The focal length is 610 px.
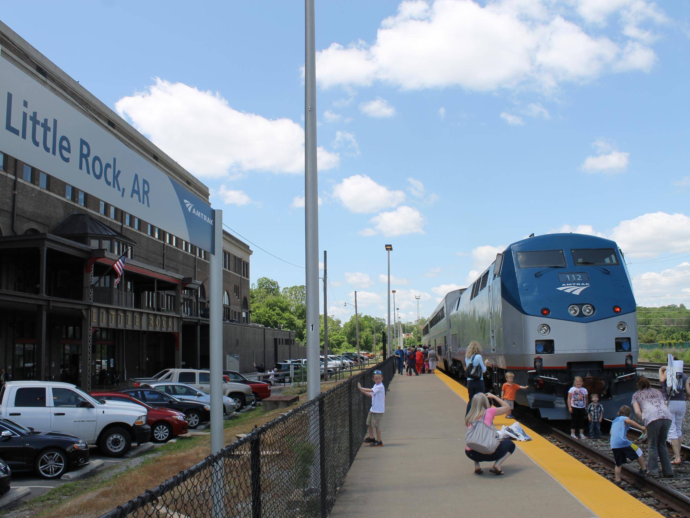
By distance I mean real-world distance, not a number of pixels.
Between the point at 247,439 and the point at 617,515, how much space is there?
183 inches

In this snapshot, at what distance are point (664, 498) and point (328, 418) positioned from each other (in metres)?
4.21

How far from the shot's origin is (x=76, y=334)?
1394 inches

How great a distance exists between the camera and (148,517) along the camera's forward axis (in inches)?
110

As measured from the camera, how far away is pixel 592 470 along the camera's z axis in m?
8.94

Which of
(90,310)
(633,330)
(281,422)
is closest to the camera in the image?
(281,422)

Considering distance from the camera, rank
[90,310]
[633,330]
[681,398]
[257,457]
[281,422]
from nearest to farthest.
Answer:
1. [257,457]
2. [281,422]
3. [681,398]
4. [633,330]
5. [90,310]

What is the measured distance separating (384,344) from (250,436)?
38839 millimetres

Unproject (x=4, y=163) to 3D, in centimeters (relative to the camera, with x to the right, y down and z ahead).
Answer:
(-1663, -465, 2968)

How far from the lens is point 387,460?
9.91 meters

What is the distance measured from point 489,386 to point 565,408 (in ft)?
21.5

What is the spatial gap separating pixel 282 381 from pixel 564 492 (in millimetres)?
35233

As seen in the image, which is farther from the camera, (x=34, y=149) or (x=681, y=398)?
(x=681, y=398)

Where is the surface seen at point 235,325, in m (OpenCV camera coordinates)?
(-9.27, 5.63, 51.42)

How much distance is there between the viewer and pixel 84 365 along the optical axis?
2907cm

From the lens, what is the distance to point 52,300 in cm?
2689

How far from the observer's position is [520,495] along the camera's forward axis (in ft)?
24.5

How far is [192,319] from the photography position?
44.7 m

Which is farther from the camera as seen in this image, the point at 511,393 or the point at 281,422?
the point at 511,393

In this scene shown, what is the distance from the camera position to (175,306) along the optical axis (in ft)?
148

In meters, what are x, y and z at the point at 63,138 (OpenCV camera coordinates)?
(-1.54, -0.66, 3.33)

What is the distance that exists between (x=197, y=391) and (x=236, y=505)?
18.0 metres

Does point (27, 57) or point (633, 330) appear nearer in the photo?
point (633, 330)
